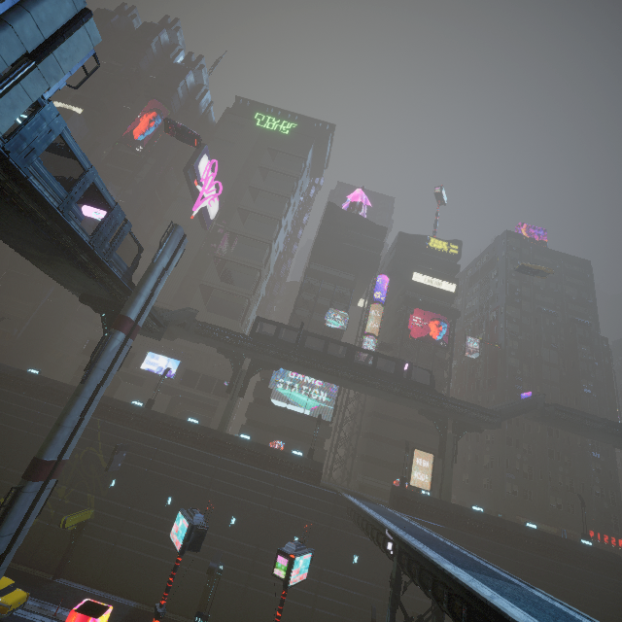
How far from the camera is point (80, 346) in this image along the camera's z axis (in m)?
56.6

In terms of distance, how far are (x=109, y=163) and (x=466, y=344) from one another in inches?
3140

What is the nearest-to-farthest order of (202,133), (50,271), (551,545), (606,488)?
(50,271), (551,545), (606,488), (202,133)

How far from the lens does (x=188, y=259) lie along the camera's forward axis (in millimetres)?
55688

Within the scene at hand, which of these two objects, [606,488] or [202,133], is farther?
[202,133]

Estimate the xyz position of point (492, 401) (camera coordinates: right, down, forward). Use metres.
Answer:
(27.65, 13.86, 47.44)

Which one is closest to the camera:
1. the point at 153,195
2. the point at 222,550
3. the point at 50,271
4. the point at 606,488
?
the point at 50,271

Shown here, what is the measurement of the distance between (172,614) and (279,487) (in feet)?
40.3

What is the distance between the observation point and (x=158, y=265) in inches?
893

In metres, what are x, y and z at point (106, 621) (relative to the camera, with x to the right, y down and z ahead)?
(-14.75, 22.39, 22.42)

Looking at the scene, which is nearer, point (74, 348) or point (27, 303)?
point (27, 303)

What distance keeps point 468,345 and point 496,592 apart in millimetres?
54065

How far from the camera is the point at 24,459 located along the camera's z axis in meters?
28.8

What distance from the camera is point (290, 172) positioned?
6644 centimetres

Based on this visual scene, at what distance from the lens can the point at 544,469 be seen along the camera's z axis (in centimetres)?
4262

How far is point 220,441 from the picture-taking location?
104 ft

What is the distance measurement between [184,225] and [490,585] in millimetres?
62130

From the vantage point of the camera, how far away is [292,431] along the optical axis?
43.2 metres

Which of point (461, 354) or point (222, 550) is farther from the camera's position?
point (461, 354)

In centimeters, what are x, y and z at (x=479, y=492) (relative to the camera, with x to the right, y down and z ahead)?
(2430, 2612, 4481)

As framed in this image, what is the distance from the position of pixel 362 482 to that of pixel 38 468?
35.0 meters

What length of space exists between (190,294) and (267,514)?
3625 centimetres

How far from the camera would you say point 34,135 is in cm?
1269
